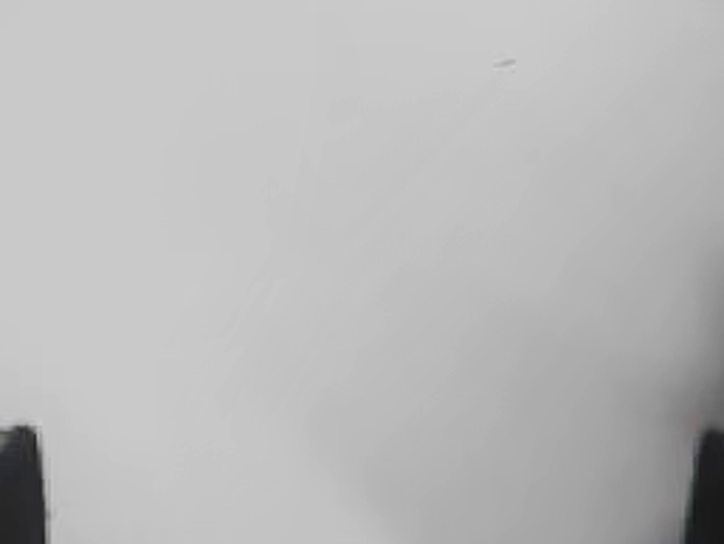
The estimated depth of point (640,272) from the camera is 37.9 centimeters.
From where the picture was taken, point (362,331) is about 36.9 centimeters away.
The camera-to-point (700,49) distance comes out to 42.6 centimeters.
